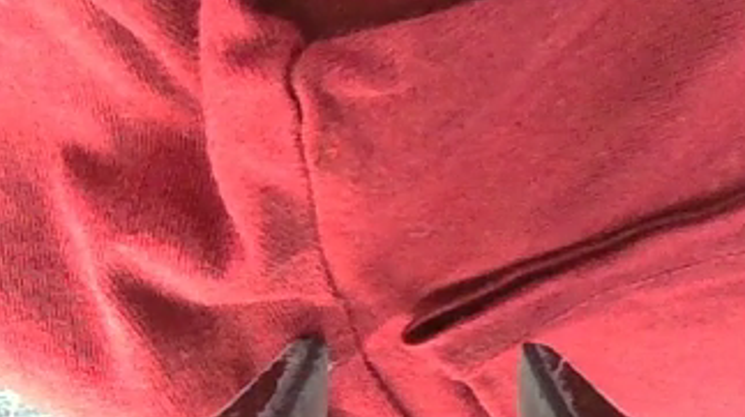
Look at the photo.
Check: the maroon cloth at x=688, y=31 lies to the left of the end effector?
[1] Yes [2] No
2

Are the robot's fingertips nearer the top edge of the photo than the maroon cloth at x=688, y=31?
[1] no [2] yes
1

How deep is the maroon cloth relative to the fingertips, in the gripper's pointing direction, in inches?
0.5 inches

